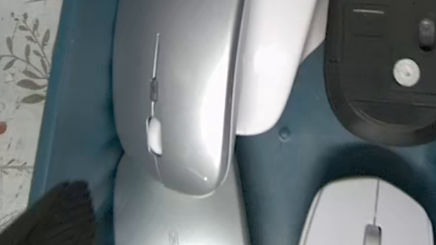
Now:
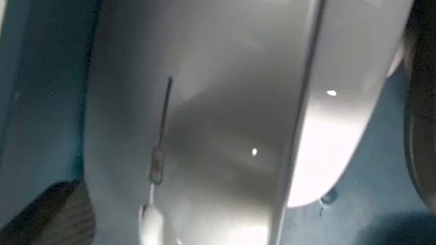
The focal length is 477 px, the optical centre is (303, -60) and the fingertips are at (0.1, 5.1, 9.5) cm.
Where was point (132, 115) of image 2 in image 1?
[139, 66]
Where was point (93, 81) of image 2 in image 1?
[116, 50]
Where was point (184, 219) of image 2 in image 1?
[173, 123]
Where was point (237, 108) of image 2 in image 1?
[199, 53]
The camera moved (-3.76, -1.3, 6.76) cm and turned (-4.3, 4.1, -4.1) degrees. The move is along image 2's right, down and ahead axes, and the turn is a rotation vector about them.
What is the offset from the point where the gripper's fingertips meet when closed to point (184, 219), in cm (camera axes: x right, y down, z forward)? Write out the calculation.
Match in image 1: (173, 123)
Lens distortion: small
Without the rotation = (173, 123) rotated by (4.3, -4.1, 4.1) degrees = (128, 76)
Disparity in y = 76 - 219 = -143 px
Pixels from centre = 76 - (-60) = 136 px
Depth = (focal length * move down - pixels from centre * move ahead) / disparity = (477 * (-1.3) - 136 * 6.76) / (-143) = (-620.1 - 919.36) / (-143) = -1539.46 / (-143) = 10.8 cm
Right of the camera: about -2.7 cm
Down from the camera: about 5.9 cm
Offset = (right, down, depth) - fingertips = (-2.7, 5.9, 10.8) - (0.1, 5.1, 9.5) = (-2.8, 0.8, 1.3) cm
Between the fingers? maybe
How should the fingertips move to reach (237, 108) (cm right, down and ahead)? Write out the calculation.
Match in image 1: (199, 53)
Lens distortion: small
Without the rotation = (199, 53) rotated by (4.3, -4.1, 4.1) degrees = (158, 9)
Disparity in y = 9 - 108 = -99 px
Pixels from centre = 9 - (-60) = 69 px
Depth = (focal length * move down - pixels from centre * move ahead) / disparity = (477 * (-1.3) - 69 * 6.76) / (-99) = (-620.1 - 466.44) / (-99) = -1086.54 / (-99) = 11.0 cm
Right of the camera: about -1.5 cm
Down from the camera: about 3.6 cm
Offset = (right, down, depth) - fingertips = (-1.5, 3.6, 11.0) - (0.1, 5.1, 9.5) = (-1.6, -1.5, 1.5) cm
Between the fingers? no
